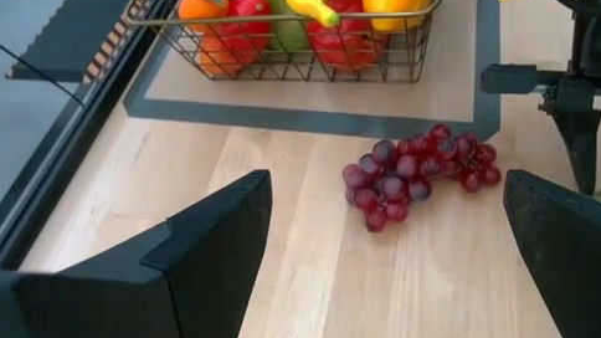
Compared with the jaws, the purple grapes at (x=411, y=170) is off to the right.
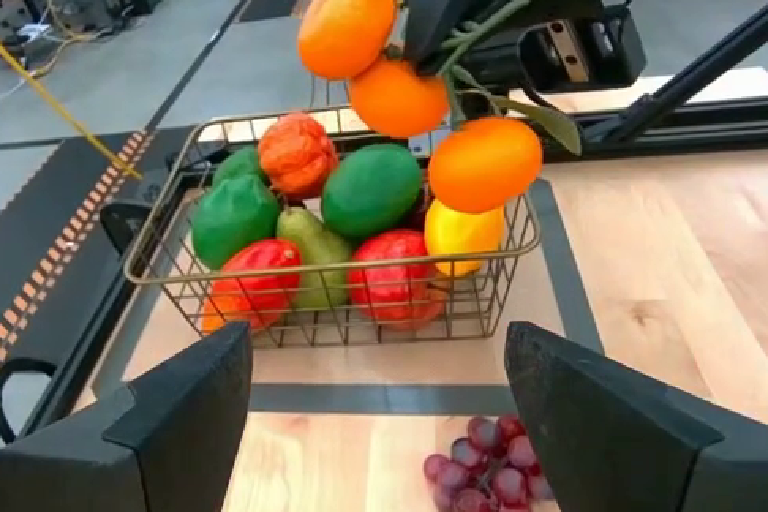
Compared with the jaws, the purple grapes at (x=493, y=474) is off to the right.
